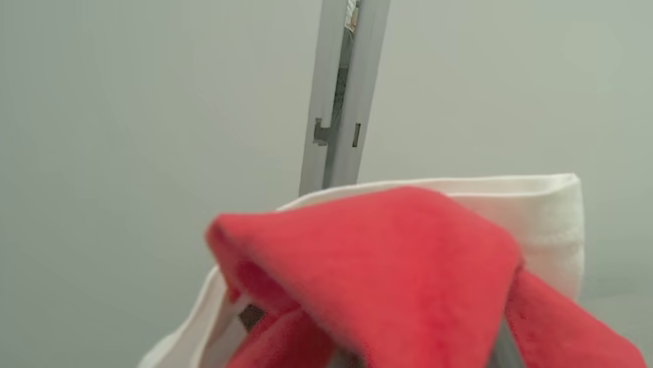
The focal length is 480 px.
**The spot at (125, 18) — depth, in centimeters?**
55.8 centimeters, roughly.

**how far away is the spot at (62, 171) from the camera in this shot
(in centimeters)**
About 60.5 centimeters from the camera.

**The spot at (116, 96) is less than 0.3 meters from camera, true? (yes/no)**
no

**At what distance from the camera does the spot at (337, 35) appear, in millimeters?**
Somewhere near 620 millimeters.

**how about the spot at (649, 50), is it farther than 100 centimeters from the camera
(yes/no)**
no

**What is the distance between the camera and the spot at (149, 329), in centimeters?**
71.1 centimeters.

